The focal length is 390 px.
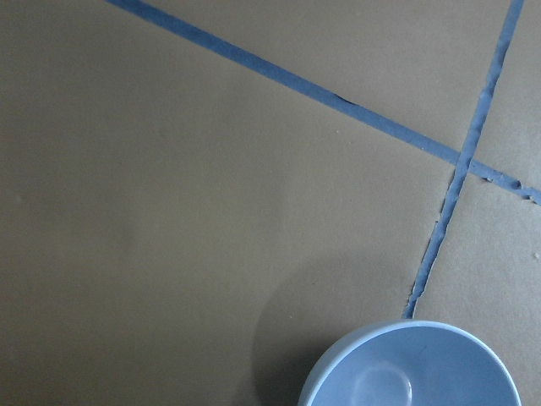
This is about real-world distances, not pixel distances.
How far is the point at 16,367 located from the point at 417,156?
0.287 metres

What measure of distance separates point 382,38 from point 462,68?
0.211ft

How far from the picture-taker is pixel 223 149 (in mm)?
253

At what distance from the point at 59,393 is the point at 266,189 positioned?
17.6 cm

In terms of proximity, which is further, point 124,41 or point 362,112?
point 362,112

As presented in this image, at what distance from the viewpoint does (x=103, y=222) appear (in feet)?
0.787

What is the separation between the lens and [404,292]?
0.272 m

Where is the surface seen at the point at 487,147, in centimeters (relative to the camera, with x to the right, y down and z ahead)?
(15.7, -4.2, 28.6)

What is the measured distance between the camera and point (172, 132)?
248mm

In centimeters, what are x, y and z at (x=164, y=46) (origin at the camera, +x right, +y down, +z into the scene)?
(-6.7, -10.0, 24.9)

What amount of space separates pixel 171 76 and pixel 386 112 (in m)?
0.147

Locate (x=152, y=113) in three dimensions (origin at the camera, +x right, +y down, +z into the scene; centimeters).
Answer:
(-7.4, -5.7, 24.7)

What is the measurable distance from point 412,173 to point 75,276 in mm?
229

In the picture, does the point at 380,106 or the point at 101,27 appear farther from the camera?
the point at 380,106

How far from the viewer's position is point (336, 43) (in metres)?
0.268

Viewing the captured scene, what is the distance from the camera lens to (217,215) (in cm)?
25.2

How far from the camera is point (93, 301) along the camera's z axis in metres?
0.238

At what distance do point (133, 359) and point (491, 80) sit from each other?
1.025ft

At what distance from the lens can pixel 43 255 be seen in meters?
0.234

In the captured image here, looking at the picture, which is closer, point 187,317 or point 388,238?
point 187,317

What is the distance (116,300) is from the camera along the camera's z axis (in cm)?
24.0
